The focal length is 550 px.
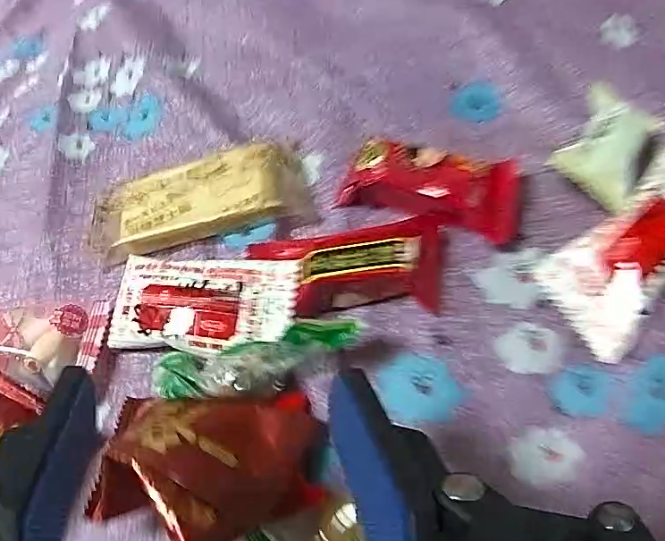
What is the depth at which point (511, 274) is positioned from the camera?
183 mm

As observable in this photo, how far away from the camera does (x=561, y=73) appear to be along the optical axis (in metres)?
0.223

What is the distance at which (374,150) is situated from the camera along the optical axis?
0.201m

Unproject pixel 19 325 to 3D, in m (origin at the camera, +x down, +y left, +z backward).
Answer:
(0.023, 0.120, -0.187)

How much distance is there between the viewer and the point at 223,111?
9.78 inches

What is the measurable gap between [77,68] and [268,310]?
21.9 cm

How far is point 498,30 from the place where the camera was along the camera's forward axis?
0.246 metres

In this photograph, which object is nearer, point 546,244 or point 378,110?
point 546,244

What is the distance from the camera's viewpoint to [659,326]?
0.528 feet

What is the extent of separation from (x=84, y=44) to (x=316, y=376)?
26.8 centimetres

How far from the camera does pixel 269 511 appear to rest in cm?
14.1

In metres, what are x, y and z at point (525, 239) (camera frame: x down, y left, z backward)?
(-0.010, -0.070, -0.189)

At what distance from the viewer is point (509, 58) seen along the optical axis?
0.235 metres

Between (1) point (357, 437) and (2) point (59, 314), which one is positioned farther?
(2) point (59, 314)

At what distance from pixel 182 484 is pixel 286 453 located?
30 millimetres

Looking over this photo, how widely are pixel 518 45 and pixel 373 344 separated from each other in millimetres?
162

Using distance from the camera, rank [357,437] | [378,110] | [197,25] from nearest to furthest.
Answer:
1. [357,437]
2. [378,110]
3. [197,25]

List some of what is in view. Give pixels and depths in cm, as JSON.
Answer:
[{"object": "tan bar", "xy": [202, 198], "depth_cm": 21.4}, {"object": "shiny red foil packet", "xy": [218, 455], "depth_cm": 13.8}]
